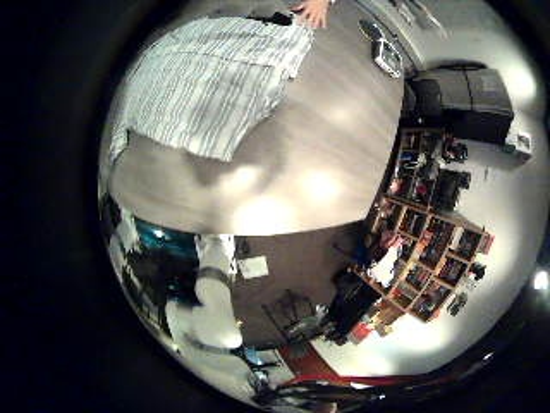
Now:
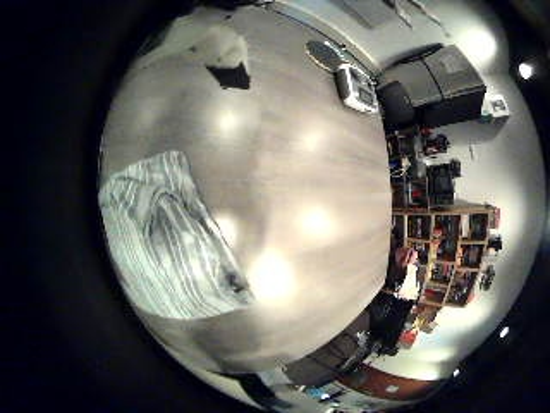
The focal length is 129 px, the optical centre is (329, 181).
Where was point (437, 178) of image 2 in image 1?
[445, 182]
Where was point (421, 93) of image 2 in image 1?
[454, 98]
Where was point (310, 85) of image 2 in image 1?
[354, 42]
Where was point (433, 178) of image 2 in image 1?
[442, 180]
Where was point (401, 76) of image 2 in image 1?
[441, 78]
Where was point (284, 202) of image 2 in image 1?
[319, 81]
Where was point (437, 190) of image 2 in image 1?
[441, 193]
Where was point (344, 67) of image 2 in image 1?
[381, 40]
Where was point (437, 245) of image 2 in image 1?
[423, 246]
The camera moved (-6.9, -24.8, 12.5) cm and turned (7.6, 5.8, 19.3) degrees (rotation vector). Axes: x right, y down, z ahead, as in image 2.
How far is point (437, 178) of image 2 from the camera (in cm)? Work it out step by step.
Match in image 1: (445, 182)
Lens distortion: too large to triangulate
Estimated depth: about 137.7 cm
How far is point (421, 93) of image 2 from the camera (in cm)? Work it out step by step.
Match in image 1: (454, 98)
Lens distortion: too large to triangulate
Estimated depth: about 107.5 cm
